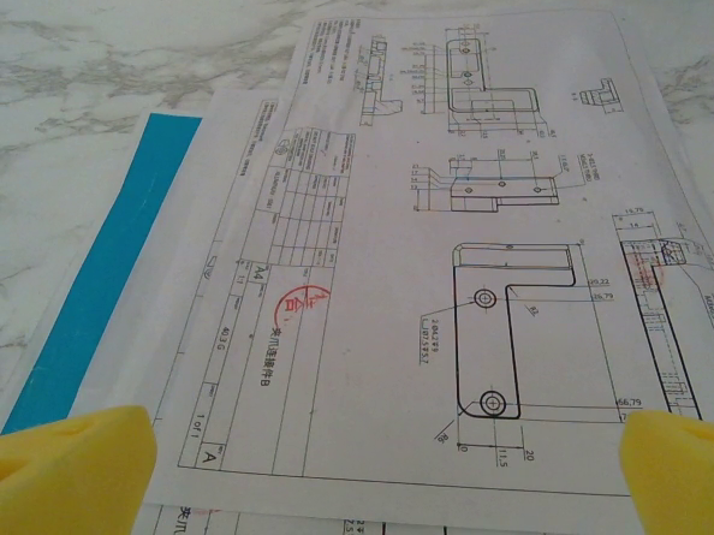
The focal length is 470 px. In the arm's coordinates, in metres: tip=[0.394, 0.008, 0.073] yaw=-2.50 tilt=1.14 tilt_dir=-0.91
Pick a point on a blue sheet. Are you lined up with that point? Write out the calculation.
Blue sheet: pixel (108, 307)
Where the gripper would land if it went straight down: (393, 503)
Gap right in the image ≈ -0.110 m
Gap up in the image ≈ 0.067 m
Image right, in the arm's axes = (cos(yaw), sin(yaw)) = (cos(-2.50), sin(-2.50)) = (-0.801, -0.598)
Image up, in the arm's axes = (-sin(yaw), cos(yaw)) = (0.598, -0.801)
Move = gap right × image right + gap up × image up = -0.110 × (-0.801, -0.598) + 0.067 × (0.598, -0.801) = (0.128, 0.012) m
New position = tip + move = (0.394, 0.008) + (0.128, 0.012) = (0.522, 0.020) m
Length of the move = √(0.128² + 0.012²) = 0.129 m
Lined up (within 0.02 m)? 0.129 ≥ 0.02, so no
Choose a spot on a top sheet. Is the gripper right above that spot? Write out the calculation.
Top sheet: pixel (457, 233)
Where the gripper would land if it went straight down: (393, 503)
Gap right in the image ≈ 0.027 m
Gap up in the image ≈ 0.102 m
Image right, in the arm's axes = (cos(yaw), sin(yaw)) = (cos(-2.50), sin(-2.50)) = (-0.801, -0.598)
Image up, in the arm's axes = (-sin(yaw), cos(yaw)) = (0.598, -0.801)
Move = gap right × image right + gap up × image up = 0.027 × (-0.801, -0.598) + 0.102 × (0.598, -0.801) = (0.039, -0.098) m
New position = tip + move = (0.394, 0.008) + (0.039, -0.098) = (0.433, -0.090) m
Length of the move = √(0.039² + (-0.098)²) = 0.105 m
Lined up (within 0.02 m)? 0.105 ≥ 0.02, so no
